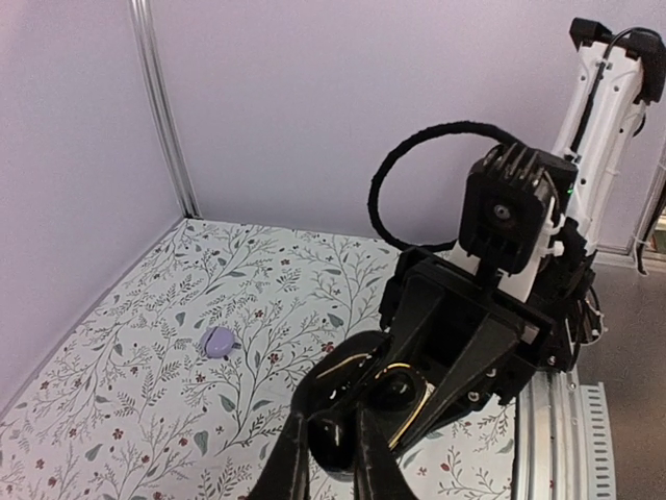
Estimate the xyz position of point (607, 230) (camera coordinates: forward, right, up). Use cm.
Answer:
(55.1, 54.4, 2.9)

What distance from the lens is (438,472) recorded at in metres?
0.314

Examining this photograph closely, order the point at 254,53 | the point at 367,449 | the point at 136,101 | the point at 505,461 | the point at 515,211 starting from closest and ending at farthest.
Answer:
the point at 367,449 < the point at 515,211 < the point at 505,461 < the point at 254,53 < the point at 136,101

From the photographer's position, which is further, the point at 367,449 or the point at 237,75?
the point at 237,75

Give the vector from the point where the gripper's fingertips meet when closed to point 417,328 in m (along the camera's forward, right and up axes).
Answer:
(0.066, 0.041, 0.013)

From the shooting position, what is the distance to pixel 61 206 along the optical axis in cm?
50.8

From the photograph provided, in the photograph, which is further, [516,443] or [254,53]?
[254,53]

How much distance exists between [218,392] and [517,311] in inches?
15.14

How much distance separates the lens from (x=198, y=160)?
30.49 inches

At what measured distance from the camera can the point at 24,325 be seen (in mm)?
439

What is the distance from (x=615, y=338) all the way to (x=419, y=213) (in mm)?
425

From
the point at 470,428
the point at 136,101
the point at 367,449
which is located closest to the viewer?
the point at 367,449

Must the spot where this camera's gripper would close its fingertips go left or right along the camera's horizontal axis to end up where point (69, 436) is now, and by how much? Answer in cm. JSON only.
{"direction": "left", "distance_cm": 36.2}

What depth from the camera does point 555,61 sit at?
0.436 m

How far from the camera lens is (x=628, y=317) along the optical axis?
431mm

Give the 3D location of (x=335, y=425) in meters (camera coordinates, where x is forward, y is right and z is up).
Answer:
(0.082, 0.001, -0.046)

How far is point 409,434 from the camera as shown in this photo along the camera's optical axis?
0.124 metres

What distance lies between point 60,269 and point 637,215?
1085mm

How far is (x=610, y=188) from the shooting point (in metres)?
0.317

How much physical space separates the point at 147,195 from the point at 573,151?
77.5cm

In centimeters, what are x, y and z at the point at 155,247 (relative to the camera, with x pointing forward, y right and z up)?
(71.2, -38.0, -0.4)

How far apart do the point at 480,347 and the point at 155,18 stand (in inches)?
32.21

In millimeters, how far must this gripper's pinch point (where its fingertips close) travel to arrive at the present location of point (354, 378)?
34

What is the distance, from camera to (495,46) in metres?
0.459

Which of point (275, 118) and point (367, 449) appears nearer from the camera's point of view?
point (367, 449)

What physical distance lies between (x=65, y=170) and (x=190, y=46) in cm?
34.8

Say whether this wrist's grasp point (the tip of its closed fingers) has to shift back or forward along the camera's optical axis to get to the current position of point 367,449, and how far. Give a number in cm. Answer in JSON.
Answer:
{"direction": "back", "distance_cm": 2.1}
